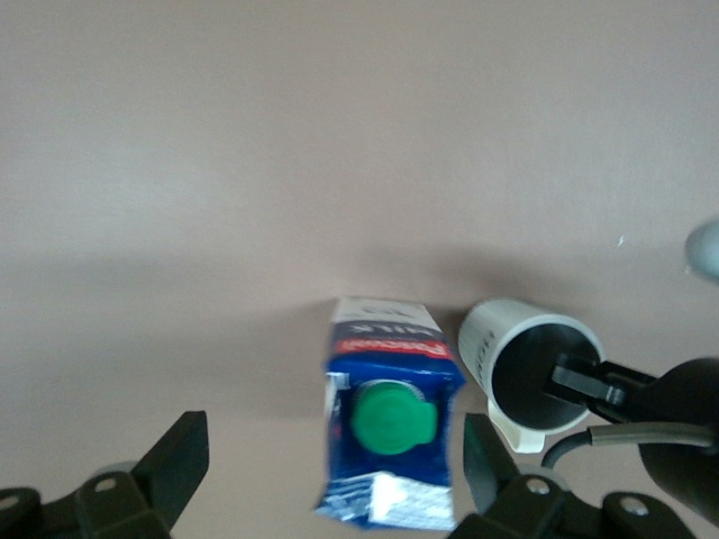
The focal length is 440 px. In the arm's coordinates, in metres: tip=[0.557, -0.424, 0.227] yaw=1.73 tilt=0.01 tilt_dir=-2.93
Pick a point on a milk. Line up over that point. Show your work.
Milk: at (392, 450)
Where the gripper would land: (340, 406)
Gap right in the picture ≈ 0.022 m
Gap up in the picture ≈ -0.018 m
Picture right, in the arm's axes = (cos(yaw), sin(yaw)) = (cos(1.73), sin(1.73)) = (-0.159, 0.987)
Picture up, in the arm's axes = (-sin(yaw), cos(yaw)) = (-0.987, -0.159)
Move = gap right * picture right + gap up * picture up = 0.022 * (-0.159, 0.987) + (-0.018) * (-0.987, -0.159) = (0.014, 0.025) m
Goal = tip + move = (0.557, -0.424) + (0.014, 0.025) = (0.571, -0.399) m
Length of the move = sqrt(0.014^2 + 0.025^2) = 0.029 m
Lined up already (within 0.02 m)? 0.029 >= 0.02, so no
